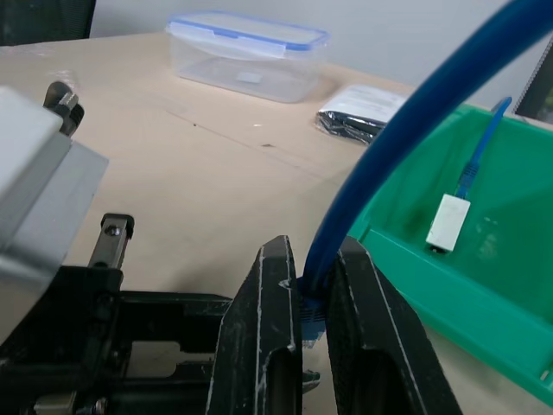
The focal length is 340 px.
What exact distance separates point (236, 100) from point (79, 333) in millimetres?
352

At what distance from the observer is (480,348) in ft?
0.46

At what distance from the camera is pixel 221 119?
0.36m

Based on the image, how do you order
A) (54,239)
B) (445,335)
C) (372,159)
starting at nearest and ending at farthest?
1. (372,159)
2. (54,239)
3. (445,335)

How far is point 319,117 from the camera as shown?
1.243 feet

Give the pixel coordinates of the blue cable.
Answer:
[381, 163]

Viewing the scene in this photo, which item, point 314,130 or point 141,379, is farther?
point 314,130

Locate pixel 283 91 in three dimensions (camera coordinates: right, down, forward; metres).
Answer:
(0.014, -0.145, 0.423)

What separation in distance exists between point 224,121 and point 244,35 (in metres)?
0.12

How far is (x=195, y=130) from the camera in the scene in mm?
337

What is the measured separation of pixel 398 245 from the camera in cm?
16.1

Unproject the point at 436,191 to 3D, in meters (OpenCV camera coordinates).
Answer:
(0.122, -0.012, 0.252)

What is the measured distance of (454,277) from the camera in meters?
0.15

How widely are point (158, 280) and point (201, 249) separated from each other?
0.03 m

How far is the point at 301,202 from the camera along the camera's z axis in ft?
0.83

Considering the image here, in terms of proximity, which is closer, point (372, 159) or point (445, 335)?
point (372, 159)

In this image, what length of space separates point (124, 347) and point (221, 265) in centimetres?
7.6

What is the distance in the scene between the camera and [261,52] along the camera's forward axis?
1.339ft
